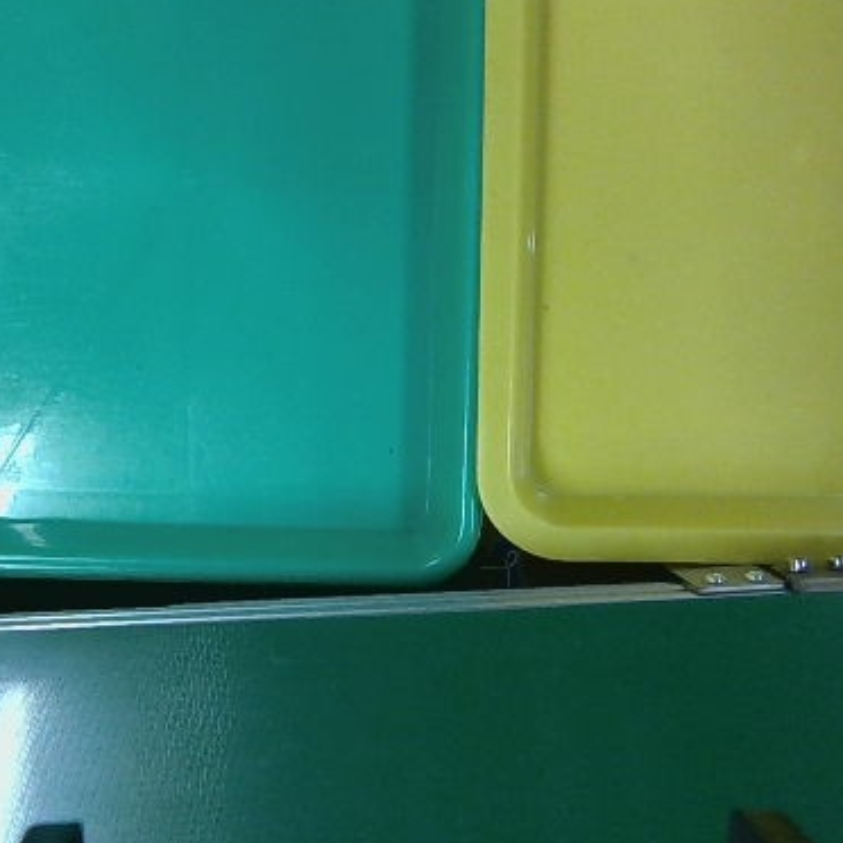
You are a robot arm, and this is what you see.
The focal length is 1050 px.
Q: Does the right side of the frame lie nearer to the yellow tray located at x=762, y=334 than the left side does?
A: yes
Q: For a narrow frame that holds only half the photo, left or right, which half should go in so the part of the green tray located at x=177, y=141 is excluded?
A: right
